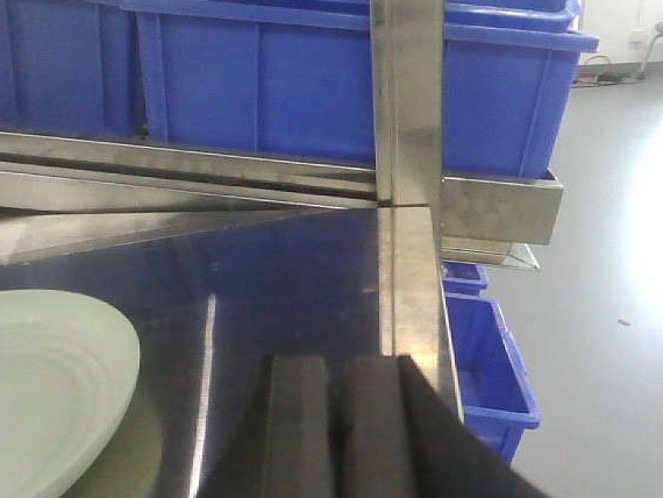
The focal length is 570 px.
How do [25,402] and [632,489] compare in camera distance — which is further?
[632,489]

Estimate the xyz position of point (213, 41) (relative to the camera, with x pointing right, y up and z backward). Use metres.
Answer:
(-0.119, 0.210, -0.584)

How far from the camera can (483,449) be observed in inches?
3.31

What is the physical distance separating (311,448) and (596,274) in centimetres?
211.4

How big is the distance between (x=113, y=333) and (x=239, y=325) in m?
0.078

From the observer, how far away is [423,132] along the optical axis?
0.534 metres

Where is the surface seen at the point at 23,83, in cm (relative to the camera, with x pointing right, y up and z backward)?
(-34.9, 18.9, -66.2)

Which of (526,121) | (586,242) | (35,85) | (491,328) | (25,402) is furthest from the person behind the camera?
(586,242)

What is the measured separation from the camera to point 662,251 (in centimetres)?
212.8

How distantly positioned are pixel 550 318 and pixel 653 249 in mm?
682

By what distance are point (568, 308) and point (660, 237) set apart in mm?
711

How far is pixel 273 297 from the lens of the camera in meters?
0.414

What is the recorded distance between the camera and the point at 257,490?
0.078 meters

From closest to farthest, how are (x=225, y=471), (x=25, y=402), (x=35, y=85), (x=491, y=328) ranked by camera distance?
1. (x=225, y=471)
2. (x=25, y=402)
3. (x=35, y=85)
4. (x=491, y=328)

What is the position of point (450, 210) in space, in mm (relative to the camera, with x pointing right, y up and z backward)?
(126, 41, -608)

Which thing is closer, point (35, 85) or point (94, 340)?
point (94, 340)

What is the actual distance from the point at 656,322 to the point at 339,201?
1.535m

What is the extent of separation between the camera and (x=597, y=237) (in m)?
2.241

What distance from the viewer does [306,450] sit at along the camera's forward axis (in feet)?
0.289

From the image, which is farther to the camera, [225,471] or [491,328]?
[491,328]

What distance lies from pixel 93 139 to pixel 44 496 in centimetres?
43.3

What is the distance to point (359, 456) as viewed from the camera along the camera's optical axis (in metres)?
0.088

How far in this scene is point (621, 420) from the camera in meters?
1.384
